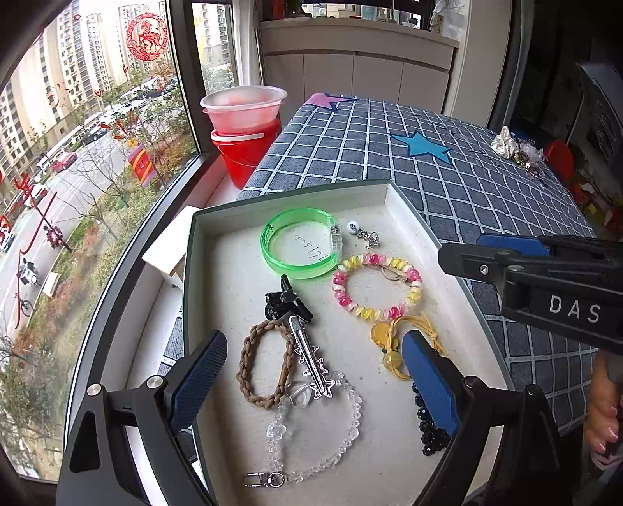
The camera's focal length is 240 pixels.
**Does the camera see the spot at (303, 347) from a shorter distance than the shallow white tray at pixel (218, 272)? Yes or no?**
yes

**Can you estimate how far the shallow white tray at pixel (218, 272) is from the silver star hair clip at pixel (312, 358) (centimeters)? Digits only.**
11.7

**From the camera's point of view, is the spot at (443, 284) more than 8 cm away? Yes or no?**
yes

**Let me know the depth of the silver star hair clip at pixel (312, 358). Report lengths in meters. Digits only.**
0.153

